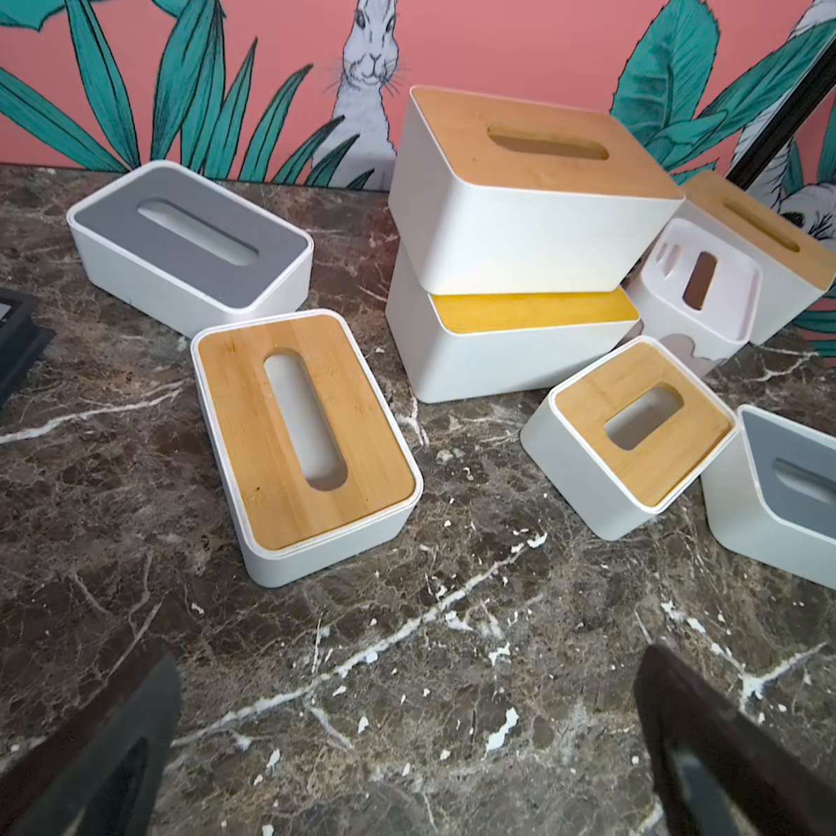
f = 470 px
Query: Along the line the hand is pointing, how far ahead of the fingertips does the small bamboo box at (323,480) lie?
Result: The small bamboo box at (323,480): 20.3 centimetres.
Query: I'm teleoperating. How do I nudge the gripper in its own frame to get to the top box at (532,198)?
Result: 8.9 centimetres to the right, 6.2 centimetres up and 28.2 centimetres forward, gripper frame.
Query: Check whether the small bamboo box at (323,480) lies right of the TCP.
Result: Nope.
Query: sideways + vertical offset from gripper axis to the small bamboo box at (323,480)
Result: The sideways and vertical offset from the gripper's axis to the small bamboo box at (323,480) is 5.4 centimetres to the left and 10.0 centimetres down.
